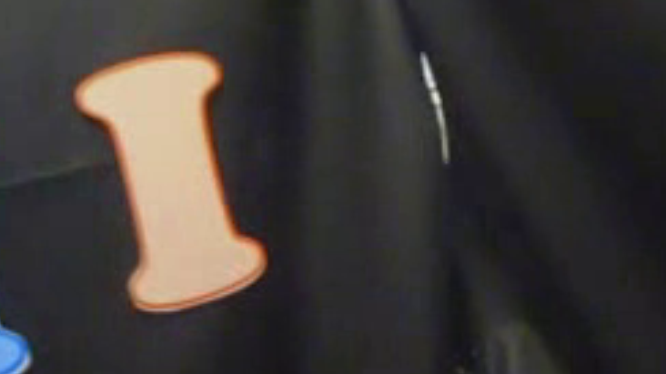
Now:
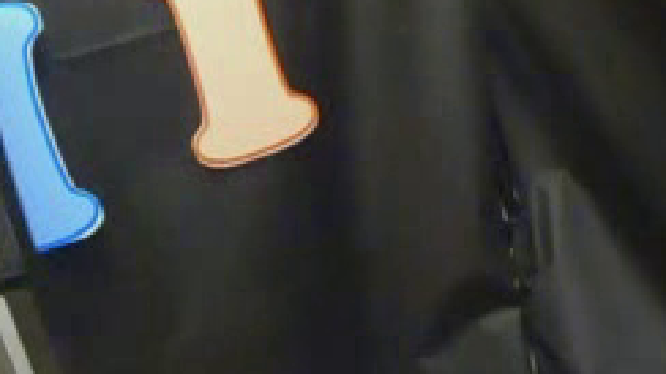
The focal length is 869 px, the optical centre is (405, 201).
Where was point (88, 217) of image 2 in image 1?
[12, 358]
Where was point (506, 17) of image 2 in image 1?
[474, 164]
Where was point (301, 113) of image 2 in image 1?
[247, 257]
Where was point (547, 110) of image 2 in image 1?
[510, 260]
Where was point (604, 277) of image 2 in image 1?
out of view
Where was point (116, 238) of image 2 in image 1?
out of view
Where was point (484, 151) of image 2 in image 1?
[440, 299]
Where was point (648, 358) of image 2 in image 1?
out of view
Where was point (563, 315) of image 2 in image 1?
out of view
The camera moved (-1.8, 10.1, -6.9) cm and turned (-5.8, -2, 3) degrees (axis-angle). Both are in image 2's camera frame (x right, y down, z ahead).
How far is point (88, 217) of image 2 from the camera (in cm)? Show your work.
In image 1: (12, 358)
Lens distortion: too large to triangulate
Depth: about 91.5 cm
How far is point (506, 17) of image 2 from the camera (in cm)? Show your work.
In image 1: (474, 164)
Lens distortion: too large to triangulate
Depth: about 110.7 cm
